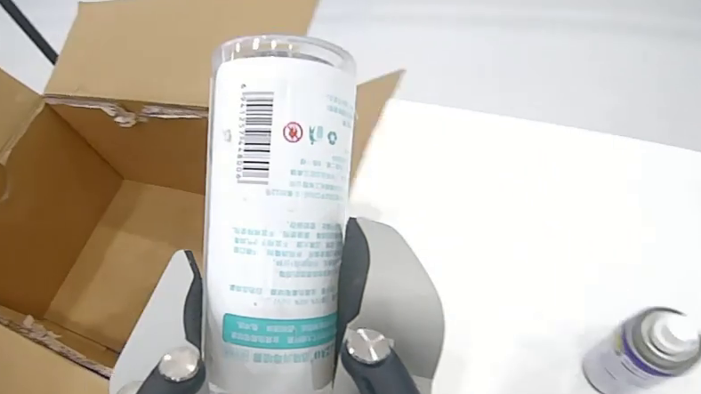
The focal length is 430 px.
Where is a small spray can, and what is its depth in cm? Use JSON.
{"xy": [657, 343], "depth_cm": 25.5}
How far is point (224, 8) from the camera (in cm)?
40.8
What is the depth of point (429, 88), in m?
1.32
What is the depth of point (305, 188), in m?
0.11
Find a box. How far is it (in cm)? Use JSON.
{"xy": [40, 216], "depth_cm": 50.7}
